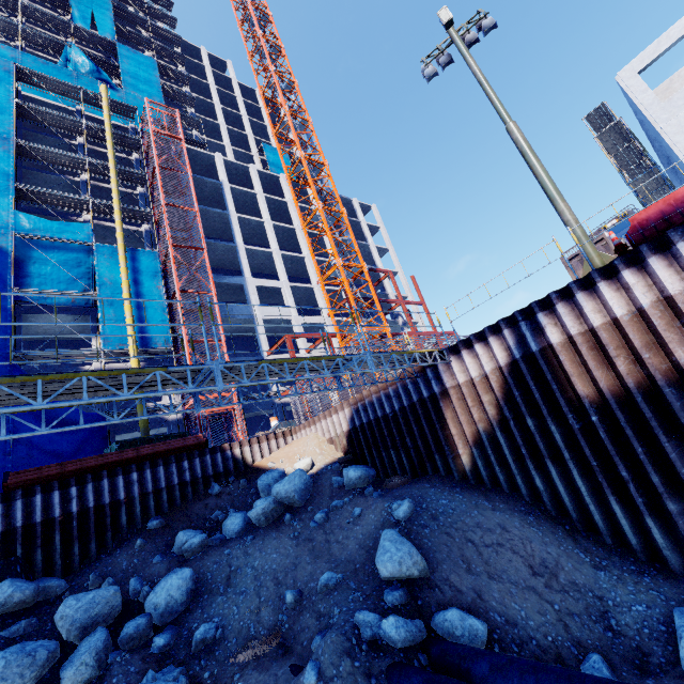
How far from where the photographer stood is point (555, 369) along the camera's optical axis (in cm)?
905

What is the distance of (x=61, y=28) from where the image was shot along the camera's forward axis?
36406 millimetres

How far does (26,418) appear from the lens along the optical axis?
1755 cm

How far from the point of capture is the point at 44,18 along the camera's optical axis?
1393 inches

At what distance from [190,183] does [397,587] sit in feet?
106

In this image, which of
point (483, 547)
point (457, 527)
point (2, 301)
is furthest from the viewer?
point (2, 301)

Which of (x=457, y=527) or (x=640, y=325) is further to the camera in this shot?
(x=457, y=527)

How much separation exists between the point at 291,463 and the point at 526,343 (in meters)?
11.8

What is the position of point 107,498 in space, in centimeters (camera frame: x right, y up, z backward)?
(-917, -612, -1338)

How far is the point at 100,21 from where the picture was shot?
3856 cm

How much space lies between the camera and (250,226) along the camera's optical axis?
3722 centimetres

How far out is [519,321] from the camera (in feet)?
31.5

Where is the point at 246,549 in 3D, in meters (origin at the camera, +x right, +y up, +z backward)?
(-3.17, -6.89, -11.33)

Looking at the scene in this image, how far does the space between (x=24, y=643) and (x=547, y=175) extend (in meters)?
17.9

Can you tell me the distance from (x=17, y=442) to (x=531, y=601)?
22493 mm

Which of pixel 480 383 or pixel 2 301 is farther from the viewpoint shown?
pixel 2 301

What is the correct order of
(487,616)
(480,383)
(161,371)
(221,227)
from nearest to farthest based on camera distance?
(161,371), (487,616), (480,383), (221,227)

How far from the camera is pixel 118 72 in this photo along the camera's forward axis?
3803cm

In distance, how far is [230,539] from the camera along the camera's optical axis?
12.5 m

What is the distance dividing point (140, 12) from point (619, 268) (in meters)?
62.6

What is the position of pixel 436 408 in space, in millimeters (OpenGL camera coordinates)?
(3291, -2324, -11898)

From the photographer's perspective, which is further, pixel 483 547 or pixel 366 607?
pixel 483 547

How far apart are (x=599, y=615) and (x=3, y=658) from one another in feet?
40.6
